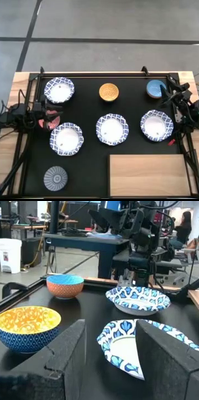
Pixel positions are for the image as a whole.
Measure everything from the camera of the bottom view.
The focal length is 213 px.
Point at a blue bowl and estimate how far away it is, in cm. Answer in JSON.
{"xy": [65, 285], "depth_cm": 62.8}
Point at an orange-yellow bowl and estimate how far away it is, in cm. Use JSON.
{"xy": [28, 327], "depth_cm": 44.8}
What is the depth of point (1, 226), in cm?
482.4
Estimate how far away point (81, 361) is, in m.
0.09
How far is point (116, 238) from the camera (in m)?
1.18
